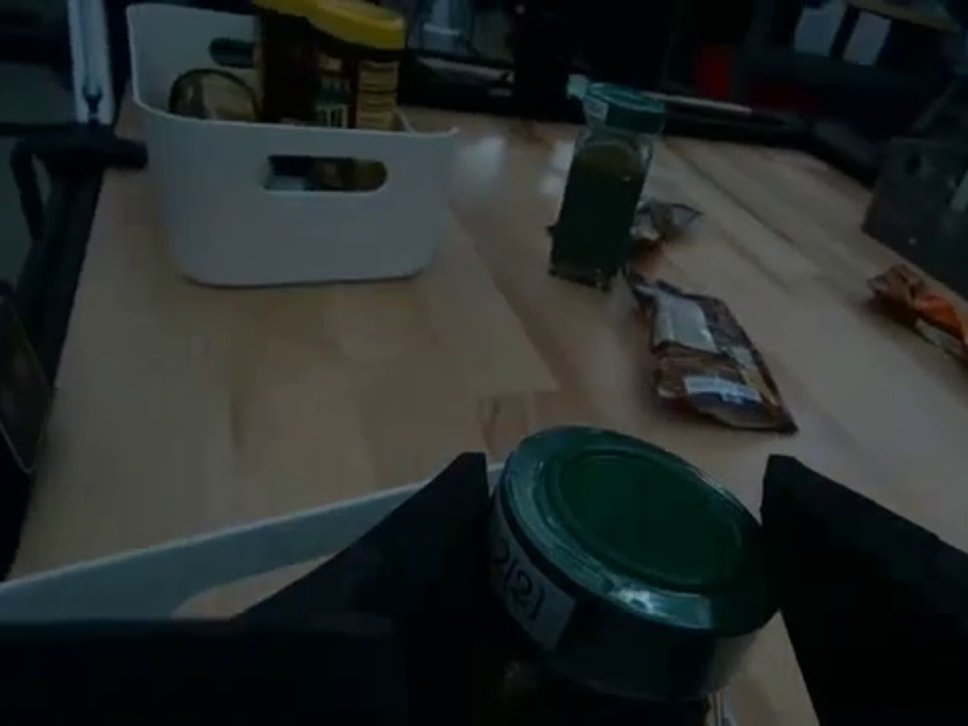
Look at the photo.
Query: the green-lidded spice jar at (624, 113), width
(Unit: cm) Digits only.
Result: 4.2
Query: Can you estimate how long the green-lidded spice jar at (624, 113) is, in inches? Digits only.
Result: 4.3
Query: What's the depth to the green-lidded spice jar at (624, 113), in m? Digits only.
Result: 0.340
